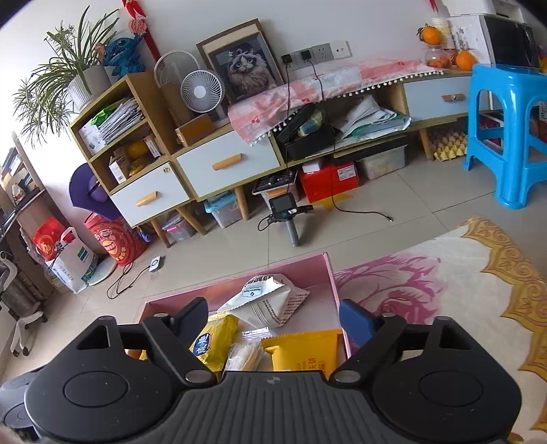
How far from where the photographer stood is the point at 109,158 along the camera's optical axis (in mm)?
969

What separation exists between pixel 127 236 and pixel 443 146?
5.474 feet

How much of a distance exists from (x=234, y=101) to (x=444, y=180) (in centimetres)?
94.6

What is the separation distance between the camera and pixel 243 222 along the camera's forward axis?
1127 mm

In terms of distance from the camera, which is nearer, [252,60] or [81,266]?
[252,60]

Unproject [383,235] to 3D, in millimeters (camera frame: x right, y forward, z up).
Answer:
(347, 762, 21)

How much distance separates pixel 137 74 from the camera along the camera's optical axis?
2.436 feet

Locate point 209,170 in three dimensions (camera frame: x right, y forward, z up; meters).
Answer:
(-0.254, 0.946, 0.276)

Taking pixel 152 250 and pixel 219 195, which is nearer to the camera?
pixel 219 195

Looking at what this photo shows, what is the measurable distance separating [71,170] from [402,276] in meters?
1.72

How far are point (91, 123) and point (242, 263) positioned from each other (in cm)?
89.2

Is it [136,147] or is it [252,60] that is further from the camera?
[136,147]

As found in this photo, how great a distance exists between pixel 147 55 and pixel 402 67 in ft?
3.63

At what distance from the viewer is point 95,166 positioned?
2.988 ft

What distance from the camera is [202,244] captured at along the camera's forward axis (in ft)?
3.70

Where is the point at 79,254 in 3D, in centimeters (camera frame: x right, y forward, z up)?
(-127.1, 129.4, -8.2)

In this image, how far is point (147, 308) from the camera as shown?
0.31 metres

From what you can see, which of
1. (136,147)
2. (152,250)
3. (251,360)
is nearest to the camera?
(251,360)

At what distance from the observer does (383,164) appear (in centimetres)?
96.3

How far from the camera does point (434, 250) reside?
0.26m

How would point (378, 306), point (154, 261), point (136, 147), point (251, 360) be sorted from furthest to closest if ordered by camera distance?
point (154, 261)
point (136, 147)
point (378, 306)
point (251, 360)

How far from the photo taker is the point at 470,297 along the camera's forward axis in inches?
7.71

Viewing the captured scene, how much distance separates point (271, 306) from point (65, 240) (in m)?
1.61
